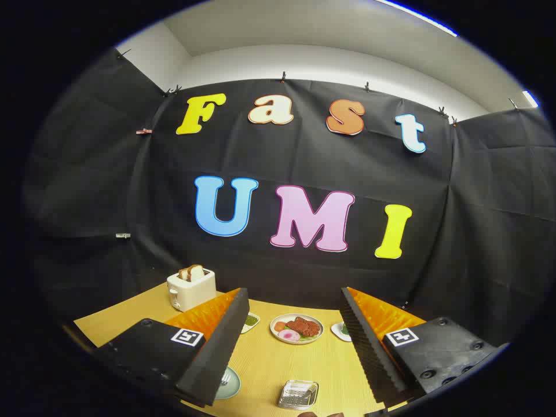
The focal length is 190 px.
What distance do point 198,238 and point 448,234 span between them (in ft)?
4.223

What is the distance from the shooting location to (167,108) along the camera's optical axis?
958mm

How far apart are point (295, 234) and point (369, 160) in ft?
1.722

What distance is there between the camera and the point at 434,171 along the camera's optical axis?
28.49 inches

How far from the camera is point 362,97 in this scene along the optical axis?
78.5 cm

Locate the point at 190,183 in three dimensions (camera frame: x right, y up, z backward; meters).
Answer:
(-0.453, 0.148, -0.905)

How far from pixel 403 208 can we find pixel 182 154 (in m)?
1.183

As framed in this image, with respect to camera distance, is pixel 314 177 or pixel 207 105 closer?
pixel 314 177

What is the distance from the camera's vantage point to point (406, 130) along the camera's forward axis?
747mm

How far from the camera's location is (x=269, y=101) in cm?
86.4

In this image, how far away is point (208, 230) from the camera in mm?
886

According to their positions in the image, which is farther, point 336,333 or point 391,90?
point 391,90

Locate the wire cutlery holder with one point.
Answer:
[299, 394]

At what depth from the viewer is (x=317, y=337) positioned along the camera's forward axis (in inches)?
19.36

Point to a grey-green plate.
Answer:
[230,384]

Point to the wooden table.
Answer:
(277, 364)

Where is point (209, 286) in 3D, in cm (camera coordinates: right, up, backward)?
(-30.5, -38.0, -71.6)

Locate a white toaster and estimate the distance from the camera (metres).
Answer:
(190, 288), 0.593 metres

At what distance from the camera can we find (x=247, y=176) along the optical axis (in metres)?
0.860

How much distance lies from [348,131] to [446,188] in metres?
0.639

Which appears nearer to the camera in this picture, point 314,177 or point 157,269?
point 314,177
